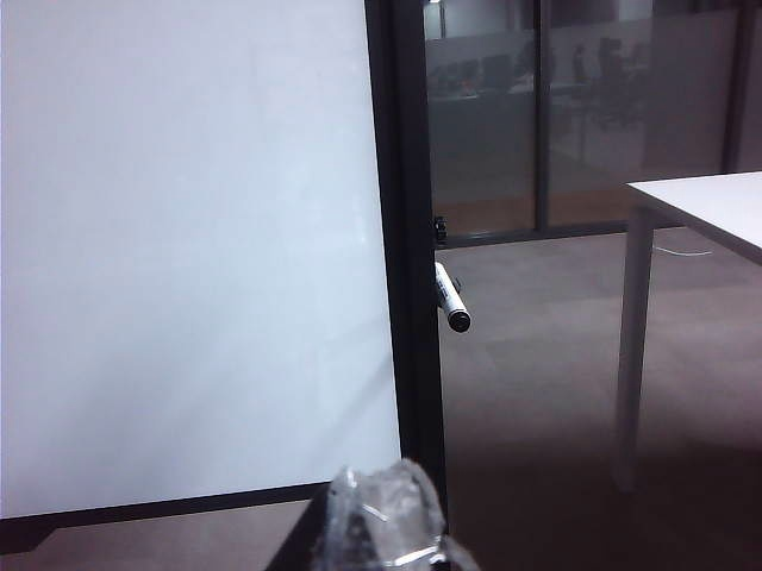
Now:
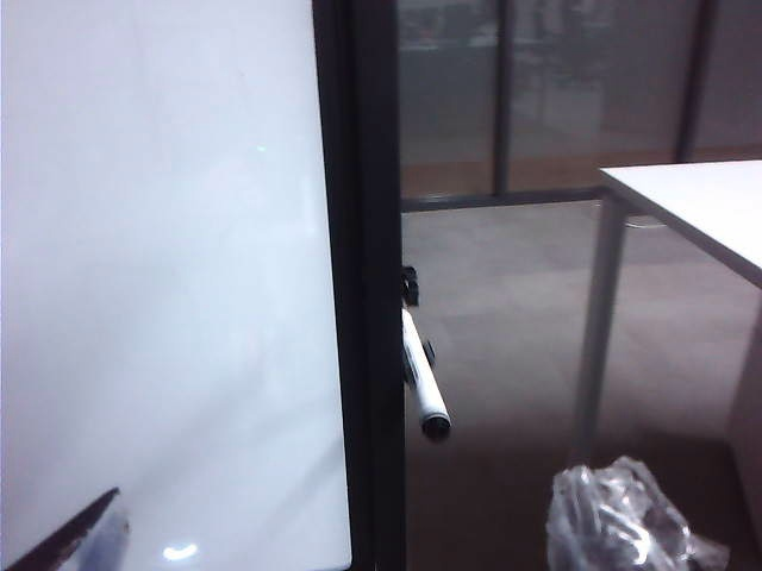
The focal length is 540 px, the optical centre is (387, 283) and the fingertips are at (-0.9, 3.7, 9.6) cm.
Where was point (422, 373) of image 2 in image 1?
[451, 294]
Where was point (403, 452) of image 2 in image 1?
[438, 354]
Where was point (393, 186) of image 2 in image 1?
[425, 154]
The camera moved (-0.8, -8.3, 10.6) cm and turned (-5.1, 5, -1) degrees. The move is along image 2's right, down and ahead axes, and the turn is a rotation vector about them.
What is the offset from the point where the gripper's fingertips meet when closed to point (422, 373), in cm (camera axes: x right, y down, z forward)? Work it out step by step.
In image 1: (451, 294)
Lens distortion: small
Corrected for the turn = (451, 294) rotated by (5.1, -5, 1) degrees = (404, 247)
Disparity in y = 247 - 373 = -126 px
Pixels from centre = 247 - 283 = -36 px
Depth = (focal length · move down - pixels from centre · move ahead) / disparity = (540 · (-8.3) - (-36) · 10.6) / (-126) = (-4482 - (-381.6)) / (-126) = -4100.4 / (-126) = 32.5 cm
Right of the camera = (x - centre x) · depth / focal length = (422 - 387) · 32.5 / 540 = 2.1 cm
Down from the camera = (y - centre y) · depth / focal length = (373 - 283) · 32.5 / 540 = 5.4 cm
Offset = (right, down, depth) - fingertips = (2.1, 5.4, 32.5) - (-0.9, 3.7, 9.6) = (3.0, 1.7, 22.9) cm
Between the fingers? no
